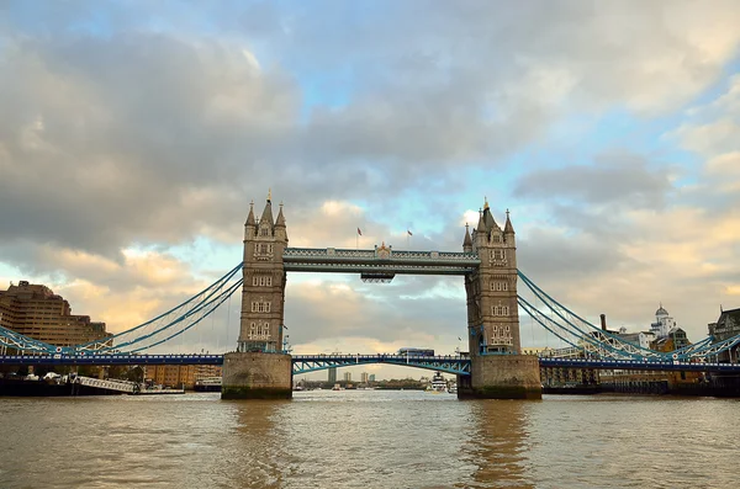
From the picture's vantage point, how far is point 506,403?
2240 inches

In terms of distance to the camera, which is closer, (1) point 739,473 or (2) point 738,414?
(1) point 739,473

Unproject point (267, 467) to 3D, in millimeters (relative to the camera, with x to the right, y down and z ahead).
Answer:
(-2853, 6184, 15812)

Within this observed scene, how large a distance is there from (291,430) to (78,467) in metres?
12.4

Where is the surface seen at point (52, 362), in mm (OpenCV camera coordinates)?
(-39049, 14558, 70188)

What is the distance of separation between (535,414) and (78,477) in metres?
31.5

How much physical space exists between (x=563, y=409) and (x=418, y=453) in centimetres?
3158

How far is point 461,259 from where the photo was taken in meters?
73.8

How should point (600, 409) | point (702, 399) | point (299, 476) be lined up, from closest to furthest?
point (299, 476), point (600, 409), point (702, 399)

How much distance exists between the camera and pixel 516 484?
13461 millimetres

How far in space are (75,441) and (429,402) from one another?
53647 mm

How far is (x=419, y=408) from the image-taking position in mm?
52406

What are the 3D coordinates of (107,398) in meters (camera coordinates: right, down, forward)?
(-36.07, 21.22, 78.56)

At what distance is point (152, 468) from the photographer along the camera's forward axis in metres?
15.5

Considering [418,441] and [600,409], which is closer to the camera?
[418,441]

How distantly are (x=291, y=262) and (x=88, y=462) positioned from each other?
180 ft

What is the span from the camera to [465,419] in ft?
114

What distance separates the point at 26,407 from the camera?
4812cm

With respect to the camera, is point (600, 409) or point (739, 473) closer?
point (739, 473)

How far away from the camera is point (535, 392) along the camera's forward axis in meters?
68.2

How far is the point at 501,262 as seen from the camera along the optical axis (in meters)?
73.6

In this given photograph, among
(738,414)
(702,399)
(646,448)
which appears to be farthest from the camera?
(702,399)

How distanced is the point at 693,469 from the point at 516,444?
6.75 meters
